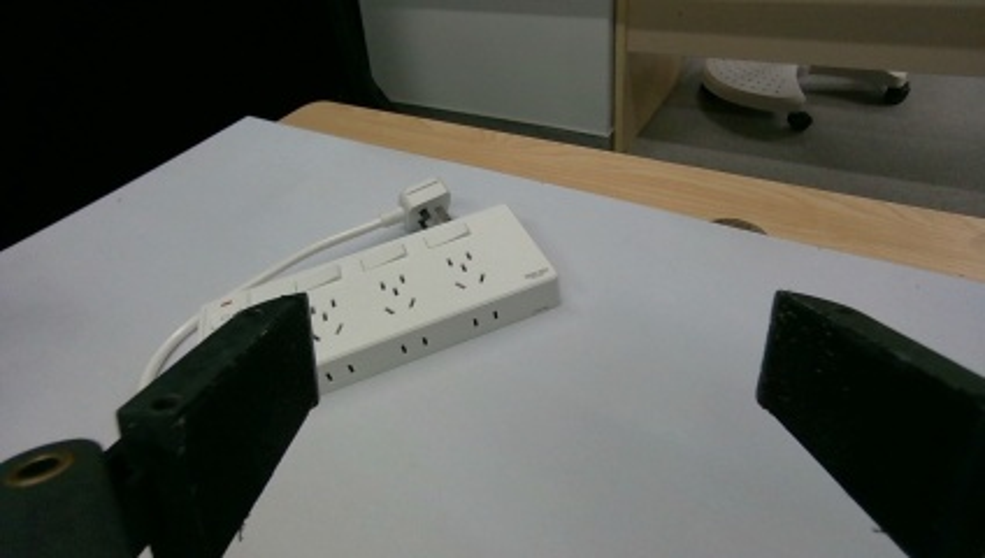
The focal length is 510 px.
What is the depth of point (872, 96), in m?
1.639
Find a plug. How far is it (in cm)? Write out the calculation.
Position in the image: (426, 198)
Opposite edges: (405, 210), (450, 197)
Size in the image = √((450 − 405)² + (210 − 197)²) = 47 px
True size ≈ 3.6 cm
Depth = focal length × true size ÷ size in the image = 510 × 3.6 ÷ 47 = 39.1 cm
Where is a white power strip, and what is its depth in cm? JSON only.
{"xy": [454, 282], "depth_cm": 30.2}
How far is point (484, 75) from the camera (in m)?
1.596
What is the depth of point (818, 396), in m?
0.083
